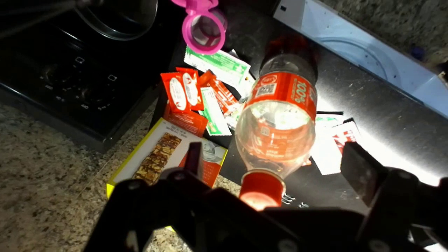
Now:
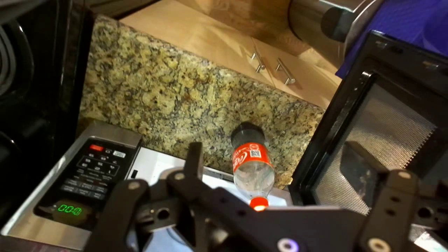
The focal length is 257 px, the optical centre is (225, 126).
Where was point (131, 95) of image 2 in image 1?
out of view
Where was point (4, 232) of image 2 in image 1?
out of view
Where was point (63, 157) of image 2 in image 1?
out of view
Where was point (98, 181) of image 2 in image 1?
out of view
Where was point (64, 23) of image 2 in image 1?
out of view
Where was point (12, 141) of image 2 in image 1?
out of view
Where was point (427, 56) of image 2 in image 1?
out of view
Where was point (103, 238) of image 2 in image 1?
on the gripper
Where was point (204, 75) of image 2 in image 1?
out of view
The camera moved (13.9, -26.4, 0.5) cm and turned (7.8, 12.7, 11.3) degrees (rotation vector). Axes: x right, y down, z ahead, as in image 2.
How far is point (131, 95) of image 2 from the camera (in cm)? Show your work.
Match in image 1: out of view, so can't triangulate
Estimated depth ~ 51.7 cm
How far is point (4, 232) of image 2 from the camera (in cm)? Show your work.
Match in image 1: out of view, so can't triangulate
Estimated depth ~ 29.2 cm
